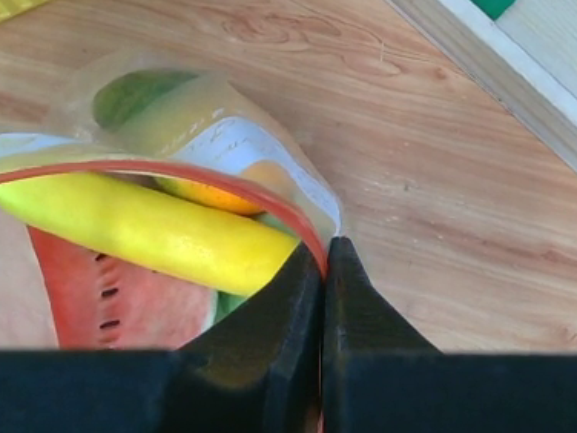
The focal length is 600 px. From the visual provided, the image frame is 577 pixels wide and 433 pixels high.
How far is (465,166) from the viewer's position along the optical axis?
1.401ft

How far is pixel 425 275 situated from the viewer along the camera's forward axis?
1.385 feet

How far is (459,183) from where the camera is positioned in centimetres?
42.6

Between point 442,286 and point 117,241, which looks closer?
point 117,241

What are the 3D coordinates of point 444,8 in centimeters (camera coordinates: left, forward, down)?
(-10.3, 37.7, -13.7)

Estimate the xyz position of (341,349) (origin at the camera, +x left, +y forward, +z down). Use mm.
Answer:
(-7, 80, 17)

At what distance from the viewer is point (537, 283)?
0.431 meters

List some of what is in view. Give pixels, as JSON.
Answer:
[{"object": "orange fruit", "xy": [212, 194]}, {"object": "red zipper strip", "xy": [97, 166]}, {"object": "watermelon wedge", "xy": [97, 284]}]

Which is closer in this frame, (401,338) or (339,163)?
(401,338)

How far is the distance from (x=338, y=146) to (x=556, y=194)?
17.2cm

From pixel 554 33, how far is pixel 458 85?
0.297 feet

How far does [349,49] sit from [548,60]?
156mm

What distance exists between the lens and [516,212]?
43.0cm

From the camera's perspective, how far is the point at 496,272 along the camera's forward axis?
42.8cm

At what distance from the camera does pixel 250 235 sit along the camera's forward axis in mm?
269

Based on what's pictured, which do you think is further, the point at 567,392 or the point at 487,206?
the point at 487,206

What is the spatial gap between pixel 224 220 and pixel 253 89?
0.540 ft

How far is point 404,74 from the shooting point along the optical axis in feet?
1.390
